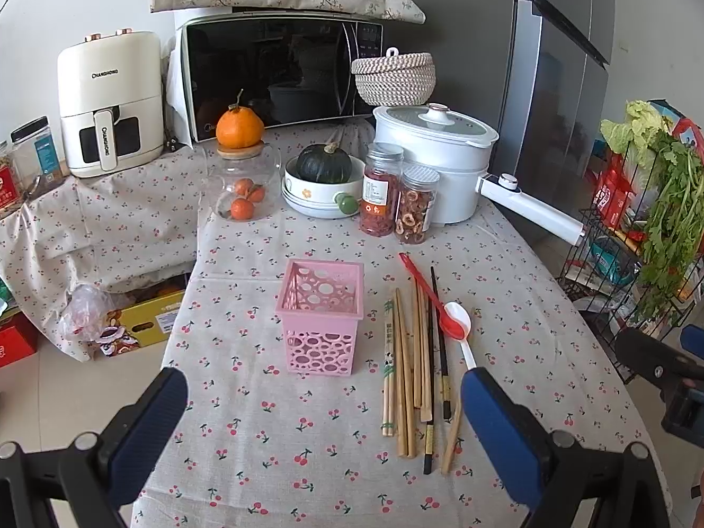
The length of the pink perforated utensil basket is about 11.7 centimetres.
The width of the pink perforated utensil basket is 6.9 centimetres.
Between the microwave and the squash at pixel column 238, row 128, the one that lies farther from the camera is the microwave.
